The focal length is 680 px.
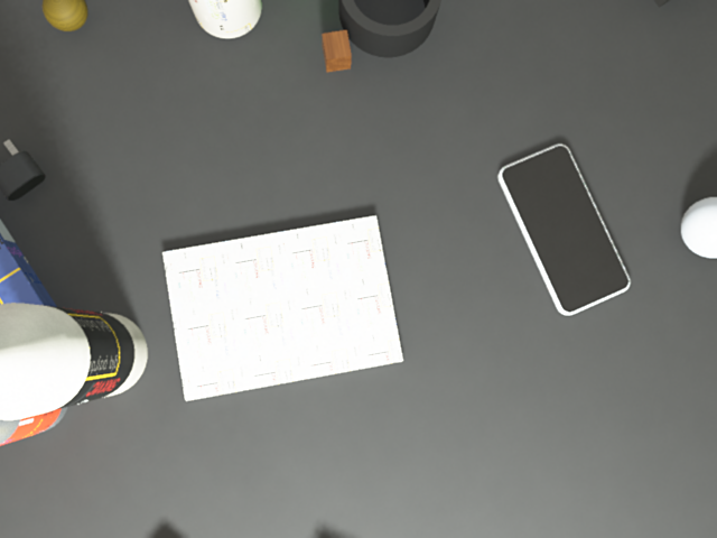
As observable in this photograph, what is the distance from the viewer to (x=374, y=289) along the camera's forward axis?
2.073 ft

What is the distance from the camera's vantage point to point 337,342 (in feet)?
2.052

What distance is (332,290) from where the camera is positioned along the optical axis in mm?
630

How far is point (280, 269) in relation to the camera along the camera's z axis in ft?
2.068

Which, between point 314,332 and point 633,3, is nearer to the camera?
point 314,332

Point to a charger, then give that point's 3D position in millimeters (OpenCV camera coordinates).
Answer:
(15,173), at (-316, -88, 620)

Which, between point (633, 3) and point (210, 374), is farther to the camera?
point (633, 3)

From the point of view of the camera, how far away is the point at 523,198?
0.649m

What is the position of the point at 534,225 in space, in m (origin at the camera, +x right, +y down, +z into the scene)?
(0.169, -0.041, 0.646)

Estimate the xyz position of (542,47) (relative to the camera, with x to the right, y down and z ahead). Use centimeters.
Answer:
(18.4, -22.1, 67.4)

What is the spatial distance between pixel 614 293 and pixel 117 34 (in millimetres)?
542

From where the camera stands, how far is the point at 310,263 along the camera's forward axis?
0.632 meters

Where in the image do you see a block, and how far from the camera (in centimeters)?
(336, 50), 63.4 centimeters

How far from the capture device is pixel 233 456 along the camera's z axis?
621mm

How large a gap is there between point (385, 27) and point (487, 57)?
0.116 metres

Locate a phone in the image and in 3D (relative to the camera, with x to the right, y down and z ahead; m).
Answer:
[564,229], at (0.197, -0.038, 0.647)

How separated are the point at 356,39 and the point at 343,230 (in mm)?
186

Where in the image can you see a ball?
(715, 226)

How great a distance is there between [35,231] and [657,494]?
0.634 metres

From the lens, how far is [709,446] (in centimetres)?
63.9
